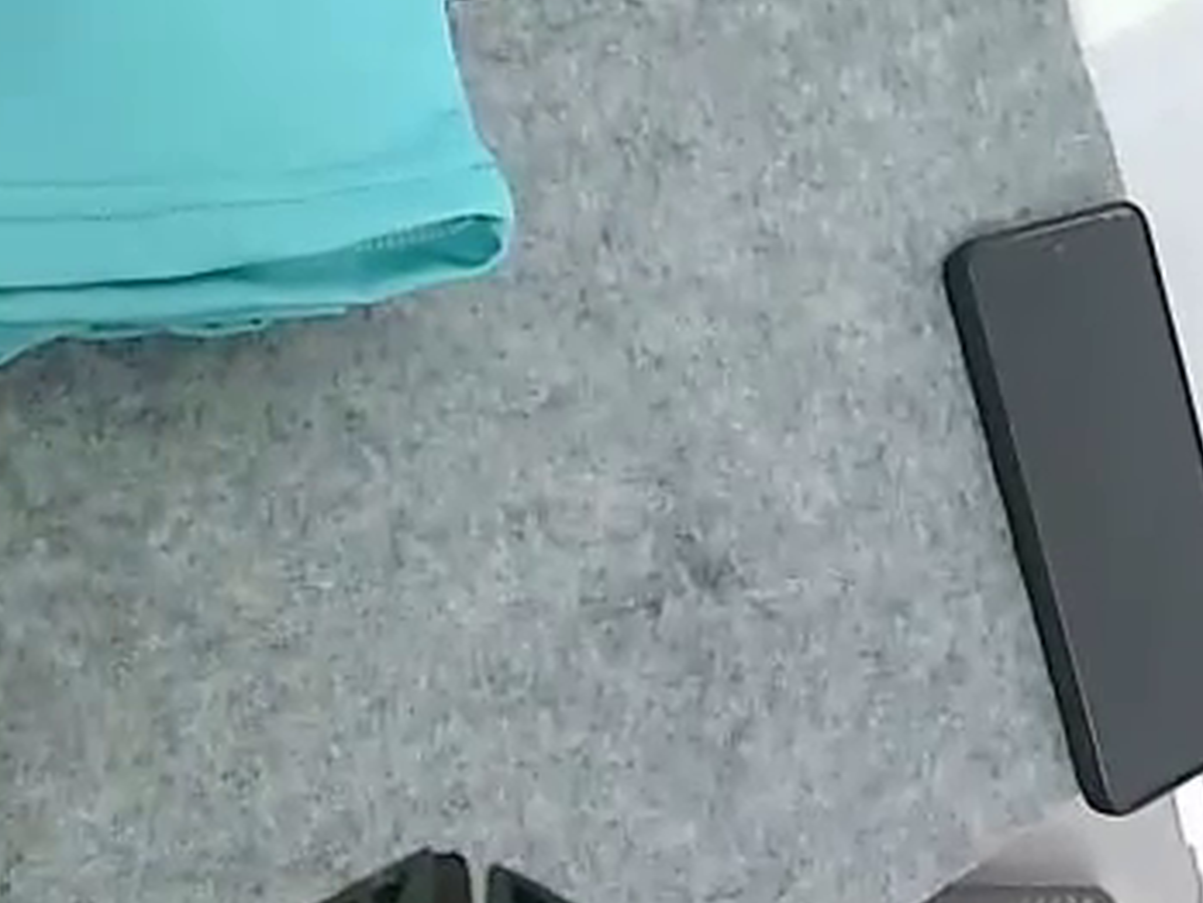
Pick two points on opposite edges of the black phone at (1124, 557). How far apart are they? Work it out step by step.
Actual size ≈ 16.6 cm
Opposite edges: (1038, 220), (1181, 781)
Size in the image = sqrt((1181 - 1038)^2 + (781 - 220)^2) = 579 px
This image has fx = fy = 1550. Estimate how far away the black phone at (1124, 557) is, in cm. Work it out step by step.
Distance = focal length * actual size / size in the image = 1550 * 16.6 / 579 = 44.4 cm
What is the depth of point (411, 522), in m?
0.328
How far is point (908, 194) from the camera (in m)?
0.418
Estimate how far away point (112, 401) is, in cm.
29.5
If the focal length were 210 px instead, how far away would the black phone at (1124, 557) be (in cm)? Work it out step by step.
Distance = focal length * actual size / size in the image = 210 * 16.6 / 579 = 6.0 cm
